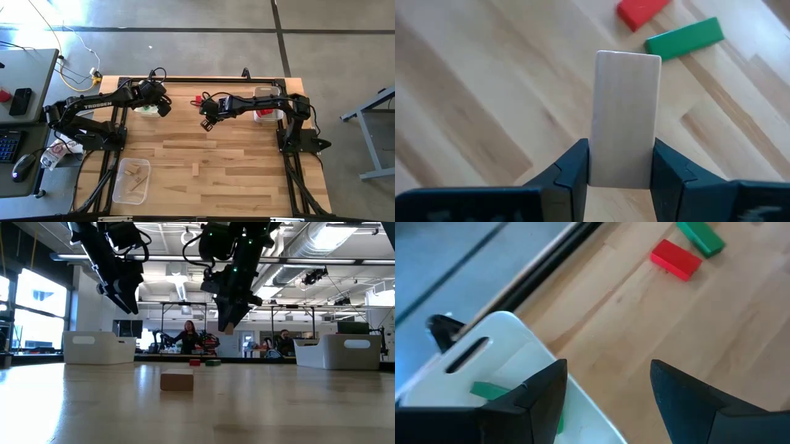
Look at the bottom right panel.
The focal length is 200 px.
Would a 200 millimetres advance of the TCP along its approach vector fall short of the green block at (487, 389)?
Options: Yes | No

No

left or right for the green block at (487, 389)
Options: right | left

left

